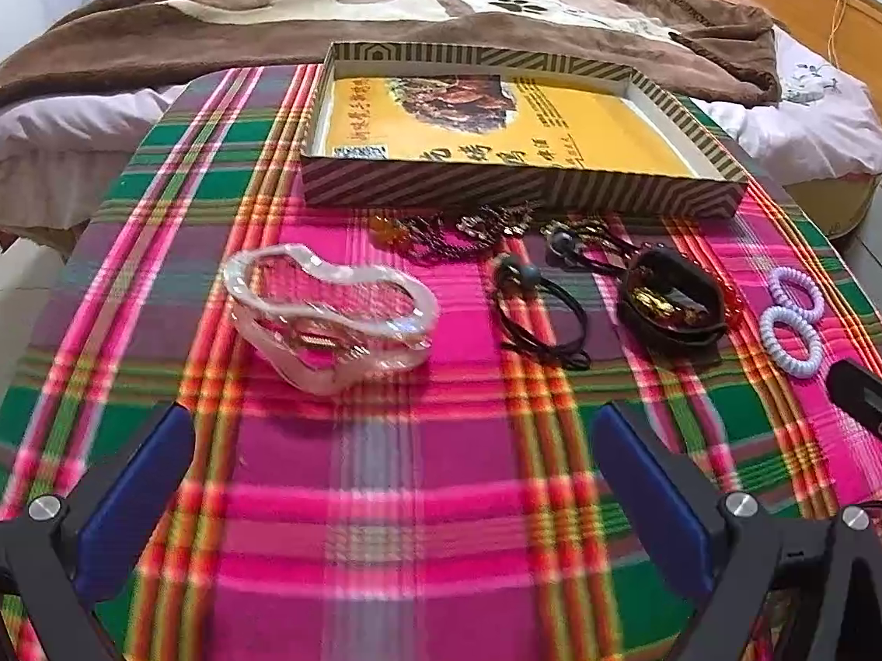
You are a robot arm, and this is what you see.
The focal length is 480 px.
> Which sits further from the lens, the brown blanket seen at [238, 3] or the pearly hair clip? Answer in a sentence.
Comparing the pearly hair clip with the brown blanket, the object at greater depth is the brown blanket.
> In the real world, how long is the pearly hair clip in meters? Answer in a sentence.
Judging from the image, the pearly hair clip is about 0.086m long.
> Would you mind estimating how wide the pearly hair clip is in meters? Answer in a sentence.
For the pearly hair clip, the width is 0.056m.
